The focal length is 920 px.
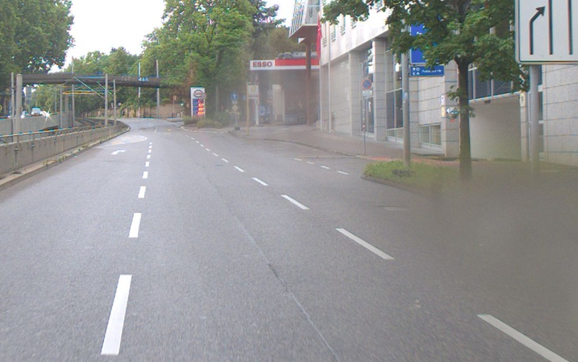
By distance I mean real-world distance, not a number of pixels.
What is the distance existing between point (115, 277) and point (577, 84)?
2096 centimetres

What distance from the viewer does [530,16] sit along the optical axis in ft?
52.4

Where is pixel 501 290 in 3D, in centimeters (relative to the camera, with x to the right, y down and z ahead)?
(192, 94, 865)

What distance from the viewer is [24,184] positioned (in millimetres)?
20152

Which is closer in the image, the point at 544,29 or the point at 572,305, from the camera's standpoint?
the point at 572,305

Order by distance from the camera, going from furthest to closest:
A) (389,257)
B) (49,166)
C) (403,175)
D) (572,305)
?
(49,166) → (403,175) → (389,257) → (572,305)

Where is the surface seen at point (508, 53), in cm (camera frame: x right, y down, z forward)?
(438, -244, 1874)

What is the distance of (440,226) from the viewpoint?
44.2 feet

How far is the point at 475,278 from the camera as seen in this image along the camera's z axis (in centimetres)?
917

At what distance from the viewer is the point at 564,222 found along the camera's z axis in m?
13.5

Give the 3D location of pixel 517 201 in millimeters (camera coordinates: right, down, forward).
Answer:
(3839, 319, 16011)

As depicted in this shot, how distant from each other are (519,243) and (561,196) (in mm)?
5484

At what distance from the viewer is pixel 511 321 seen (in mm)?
7192

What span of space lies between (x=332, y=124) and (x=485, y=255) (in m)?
54.7

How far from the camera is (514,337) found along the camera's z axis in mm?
6797

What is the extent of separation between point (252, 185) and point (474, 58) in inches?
225

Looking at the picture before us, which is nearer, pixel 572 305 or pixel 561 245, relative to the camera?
pixel 572 305

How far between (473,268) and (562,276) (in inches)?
35.0

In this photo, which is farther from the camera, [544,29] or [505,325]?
[544,29]

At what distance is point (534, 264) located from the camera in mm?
10075

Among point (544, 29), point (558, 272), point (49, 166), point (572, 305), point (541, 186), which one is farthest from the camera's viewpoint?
point (49, 166)

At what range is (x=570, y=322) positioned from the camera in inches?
291

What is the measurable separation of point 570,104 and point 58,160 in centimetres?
1616
